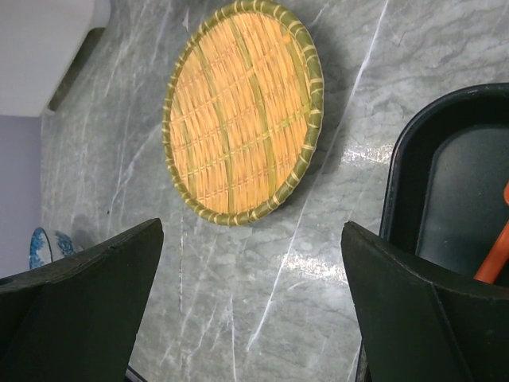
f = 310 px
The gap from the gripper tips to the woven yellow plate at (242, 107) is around 14.0 centimetres.
